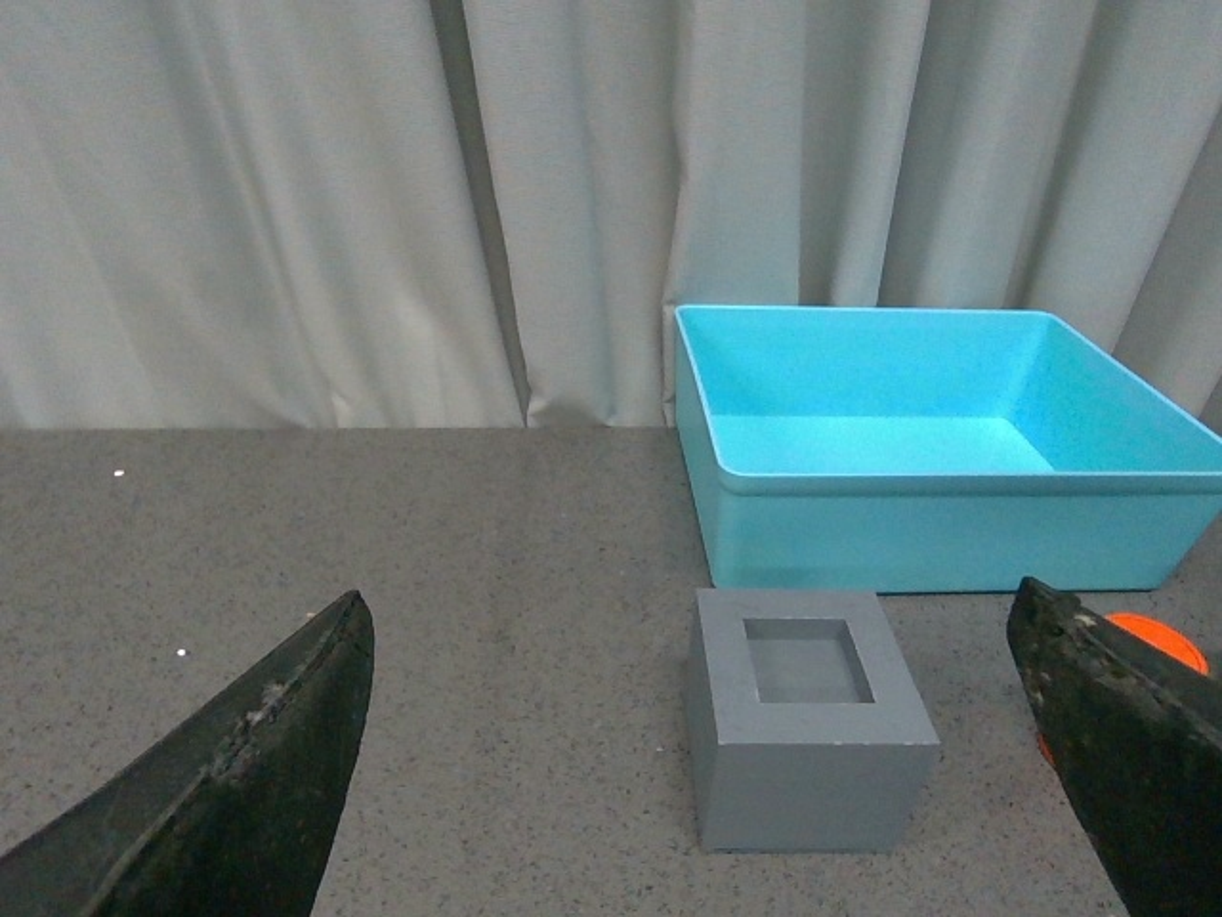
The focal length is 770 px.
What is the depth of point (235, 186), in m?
0.55
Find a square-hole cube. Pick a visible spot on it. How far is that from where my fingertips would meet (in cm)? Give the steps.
Where the fingertips would meet: pixel (687, 609), depth ≈ 10.2 cm
Square-hole cube: pixel (812, 744), depth ≈ 30.5 cm
Forward = object depth - fingertip depth = 30.5 - 10.2 = 20.3 cm
Right of the fingertips ≈ 7.1 cm
Down from the fingertips ≈ 9.1 cm
Straight-line distance = √(forward² + right² + down²) = √(20.3² + 7.1² + 9.1²) = 23.4 cm
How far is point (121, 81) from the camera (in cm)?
48.9
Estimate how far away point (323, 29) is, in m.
0.49
